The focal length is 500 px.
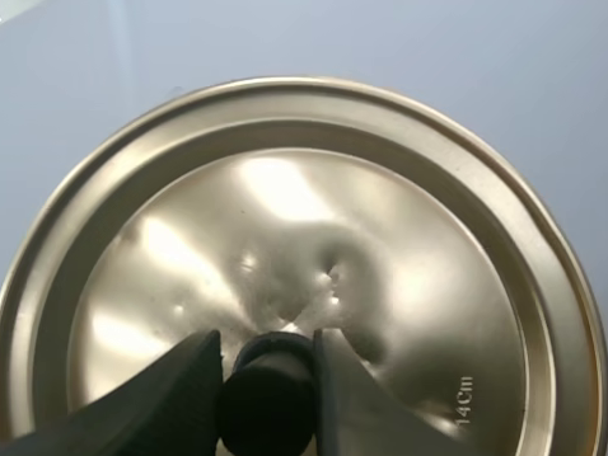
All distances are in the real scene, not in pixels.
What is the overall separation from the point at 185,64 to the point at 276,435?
40.8 centimetres

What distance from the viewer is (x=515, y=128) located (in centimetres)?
43.6

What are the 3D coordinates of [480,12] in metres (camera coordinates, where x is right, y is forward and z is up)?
(0.153, 0.422, 0.188)

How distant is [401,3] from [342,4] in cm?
5.1

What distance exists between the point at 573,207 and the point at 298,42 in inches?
11.64

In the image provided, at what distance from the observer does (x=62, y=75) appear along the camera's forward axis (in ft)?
1.520

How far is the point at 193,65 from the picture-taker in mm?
452

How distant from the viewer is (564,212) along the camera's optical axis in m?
0.453

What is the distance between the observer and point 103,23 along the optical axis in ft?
1.510

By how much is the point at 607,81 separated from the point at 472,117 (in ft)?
0.446

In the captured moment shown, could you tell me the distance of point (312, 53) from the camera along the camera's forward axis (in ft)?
1.444

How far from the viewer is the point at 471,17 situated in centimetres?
42.2

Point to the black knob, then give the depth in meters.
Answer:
[267,413], 0.109 meters

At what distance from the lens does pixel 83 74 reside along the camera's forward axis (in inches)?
18.16

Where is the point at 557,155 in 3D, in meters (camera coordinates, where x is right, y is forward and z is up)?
(0.232, 0.445, 0.066)
